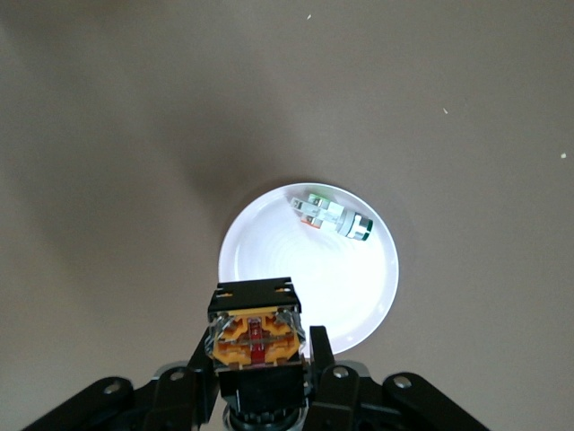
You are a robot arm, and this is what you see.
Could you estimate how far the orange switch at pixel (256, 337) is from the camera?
Its depth is about 12.7 cm.
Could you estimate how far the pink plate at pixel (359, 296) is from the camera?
Its depth is about 36.9 cm.
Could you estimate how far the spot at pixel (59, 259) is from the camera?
Its depth is about 38.5 cm.
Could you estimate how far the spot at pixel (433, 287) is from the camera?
Its depth is about 37.1 cm.
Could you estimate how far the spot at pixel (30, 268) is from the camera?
Its depth is about 38.8 cm.
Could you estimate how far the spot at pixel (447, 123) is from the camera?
Its depth is about 35.2 cm.
